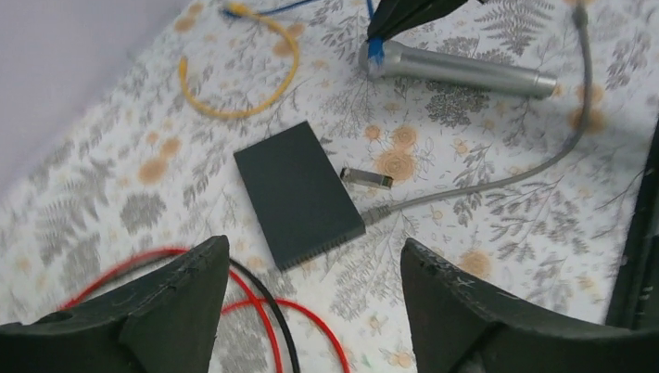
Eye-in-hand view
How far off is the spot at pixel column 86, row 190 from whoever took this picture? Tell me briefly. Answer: Depth: 20.5 in.
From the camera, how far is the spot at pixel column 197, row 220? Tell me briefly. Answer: About 18.6 in from the camera.
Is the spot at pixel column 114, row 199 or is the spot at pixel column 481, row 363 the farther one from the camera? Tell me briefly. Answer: Probably the spot at pixel column 114, row 199.
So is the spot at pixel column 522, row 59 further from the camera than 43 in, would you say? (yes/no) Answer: no
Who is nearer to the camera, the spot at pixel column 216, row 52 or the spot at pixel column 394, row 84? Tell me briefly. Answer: The spot at pixel column 394, row 84, by the look of it.
